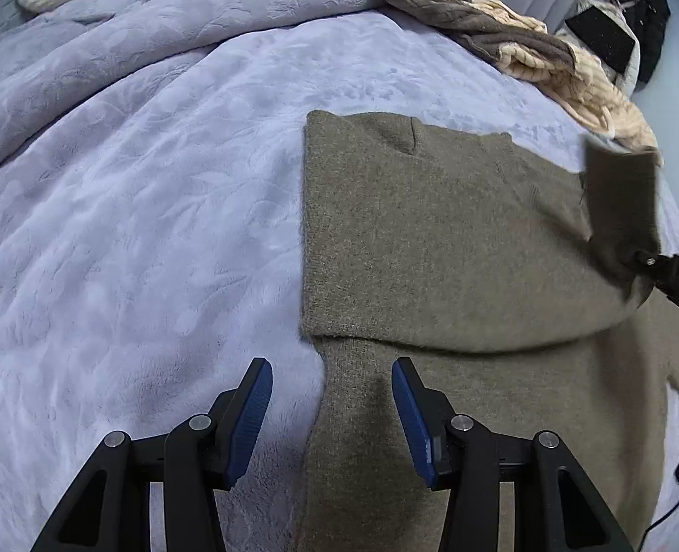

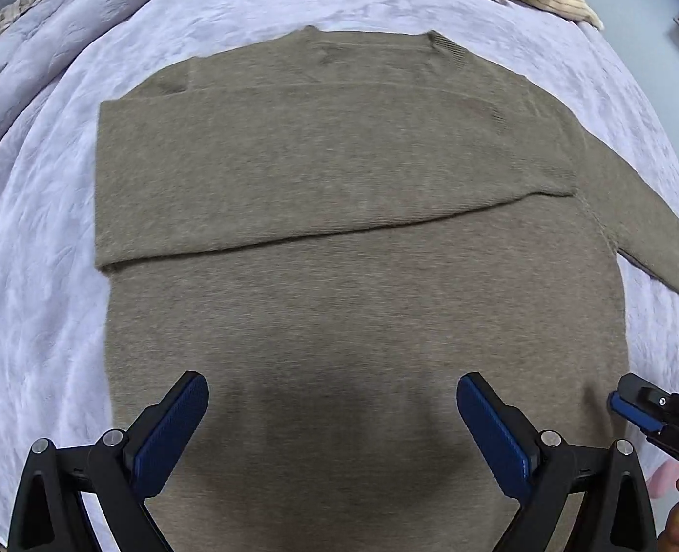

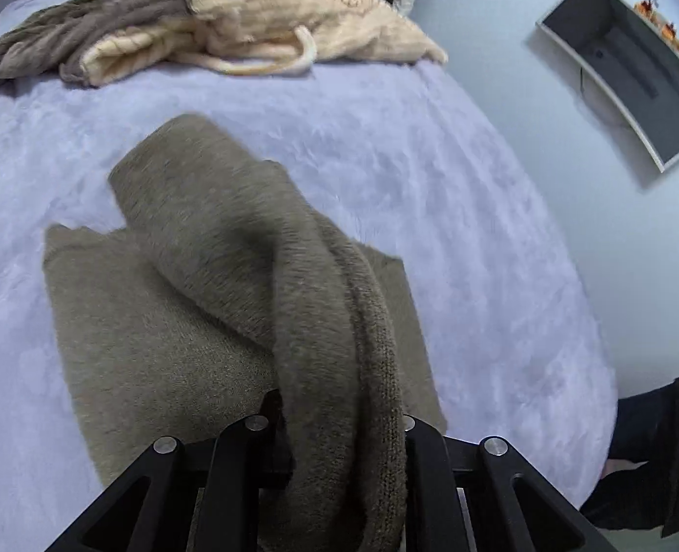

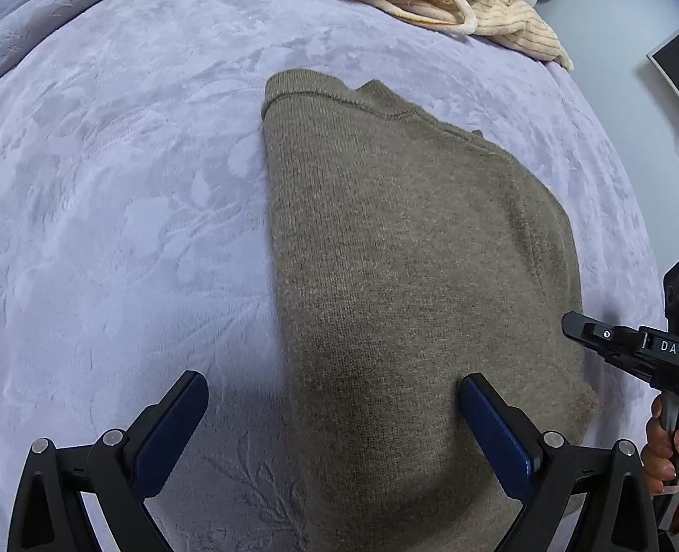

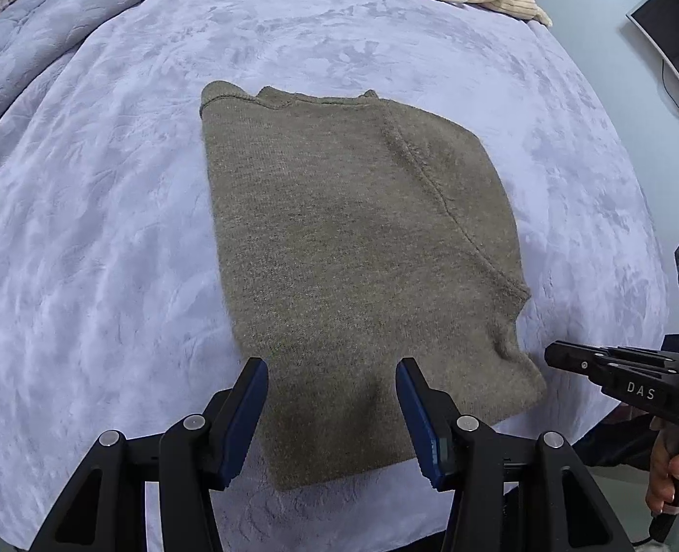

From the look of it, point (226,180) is seventeen centimetres from the camera.
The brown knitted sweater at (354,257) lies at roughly eighteen centimetres from the camera.
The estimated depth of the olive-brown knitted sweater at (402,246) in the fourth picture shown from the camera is thirteen centimetres.
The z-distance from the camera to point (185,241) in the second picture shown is seventeen centimetres.
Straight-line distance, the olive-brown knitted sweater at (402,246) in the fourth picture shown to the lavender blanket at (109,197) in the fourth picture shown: sixteen centimetres.
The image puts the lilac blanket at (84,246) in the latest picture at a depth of seventeen centimetres.
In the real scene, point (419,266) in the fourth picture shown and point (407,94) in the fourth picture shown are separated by fifteen centimetres, point to point.
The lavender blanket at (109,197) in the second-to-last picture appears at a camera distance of thirteen centimetres.
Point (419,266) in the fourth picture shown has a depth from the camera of thirteen centimetres.
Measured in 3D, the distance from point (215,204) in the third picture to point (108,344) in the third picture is ten centimetres.
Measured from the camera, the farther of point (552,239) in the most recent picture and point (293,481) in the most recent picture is point (552,239) in the most recent picture.
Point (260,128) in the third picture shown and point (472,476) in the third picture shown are twenty-nine centimetres apart.
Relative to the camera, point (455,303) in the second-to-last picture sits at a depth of fourteen centimetres.
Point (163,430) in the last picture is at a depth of sixteen centimetres.
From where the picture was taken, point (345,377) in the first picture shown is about fourteen centimetres away.
